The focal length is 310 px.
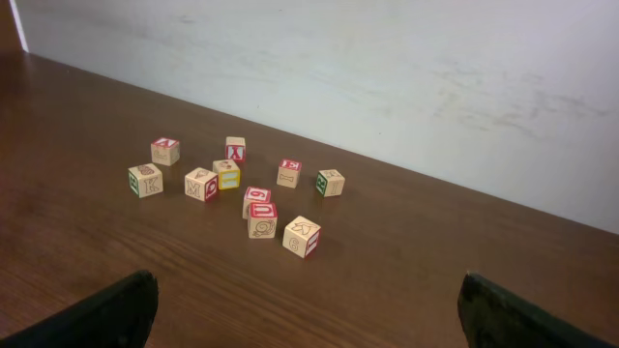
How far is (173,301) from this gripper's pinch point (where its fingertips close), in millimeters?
231

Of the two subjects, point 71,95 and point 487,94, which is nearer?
point 487,94

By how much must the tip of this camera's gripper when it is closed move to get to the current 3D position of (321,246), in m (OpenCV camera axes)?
(0.018, 0.053, 0.283)

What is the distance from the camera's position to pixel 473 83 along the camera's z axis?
0.523 metres

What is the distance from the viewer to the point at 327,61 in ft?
1.945

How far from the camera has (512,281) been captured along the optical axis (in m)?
0.381

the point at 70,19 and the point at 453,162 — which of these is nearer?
the point at 453,162

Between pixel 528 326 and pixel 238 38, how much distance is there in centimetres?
67.2

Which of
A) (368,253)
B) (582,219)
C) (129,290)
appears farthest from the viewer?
(582,219)

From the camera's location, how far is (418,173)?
2.009ft

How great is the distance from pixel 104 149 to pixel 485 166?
2.123 feet

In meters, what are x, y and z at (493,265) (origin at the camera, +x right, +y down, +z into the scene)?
(0.242, 0.120, 0.403)

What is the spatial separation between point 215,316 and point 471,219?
0.410m

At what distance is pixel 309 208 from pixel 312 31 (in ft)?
1.118

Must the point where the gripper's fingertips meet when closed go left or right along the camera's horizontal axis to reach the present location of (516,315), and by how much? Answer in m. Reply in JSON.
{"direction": "right", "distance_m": 0.047}

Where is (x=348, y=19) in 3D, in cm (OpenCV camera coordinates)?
(7.4, -27.0, 55.0)

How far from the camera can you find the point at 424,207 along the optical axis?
0.504 metres

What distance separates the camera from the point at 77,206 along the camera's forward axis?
1.183 feet

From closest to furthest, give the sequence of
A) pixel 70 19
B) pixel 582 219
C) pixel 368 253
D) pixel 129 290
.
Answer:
pixel 129 290 < pixel 368 253 < pixel 582 219 < pixel 70 19

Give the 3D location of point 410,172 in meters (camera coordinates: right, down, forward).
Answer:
(0.202, -0.001, 0.611)

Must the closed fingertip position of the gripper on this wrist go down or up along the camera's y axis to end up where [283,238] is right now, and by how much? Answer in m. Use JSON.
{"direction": "down", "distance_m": 0.040}

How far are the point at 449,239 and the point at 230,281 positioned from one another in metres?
0.304

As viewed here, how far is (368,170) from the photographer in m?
0.583

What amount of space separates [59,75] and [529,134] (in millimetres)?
999

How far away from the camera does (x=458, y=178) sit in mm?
596

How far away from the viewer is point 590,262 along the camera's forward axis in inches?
17.75

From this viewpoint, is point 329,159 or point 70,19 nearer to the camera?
point 329,159
